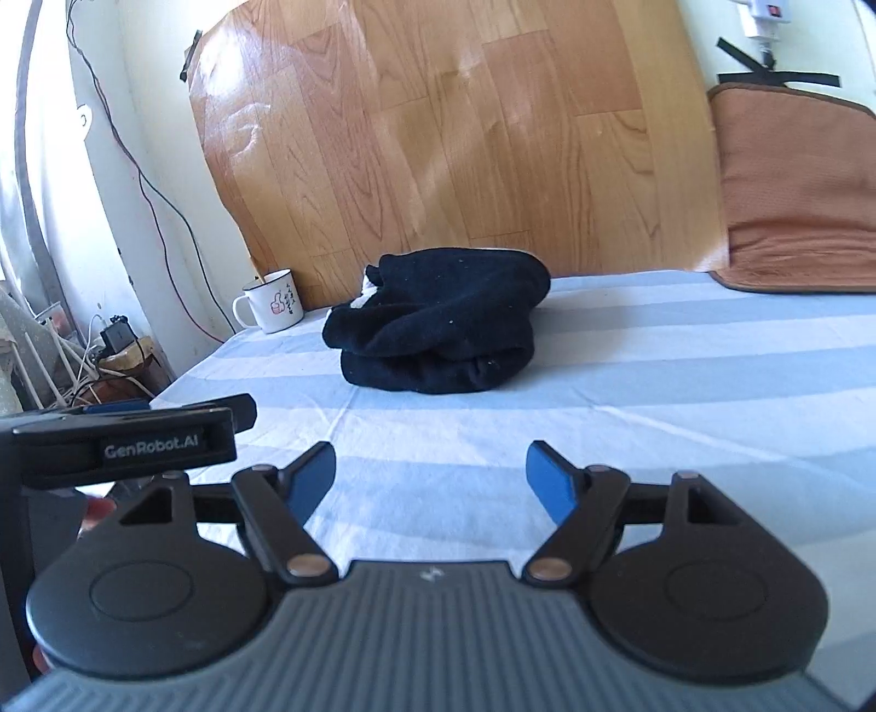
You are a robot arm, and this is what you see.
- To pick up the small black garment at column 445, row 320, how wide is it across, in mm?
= 167
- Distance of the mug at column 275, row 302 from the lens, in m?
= 0.61
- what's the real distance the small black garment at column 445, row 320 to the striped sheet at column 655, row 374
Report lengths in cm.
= 17
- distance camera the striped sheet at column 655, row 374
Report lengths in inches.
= 11
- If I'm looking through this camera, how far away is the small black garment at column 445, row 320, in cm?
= 30
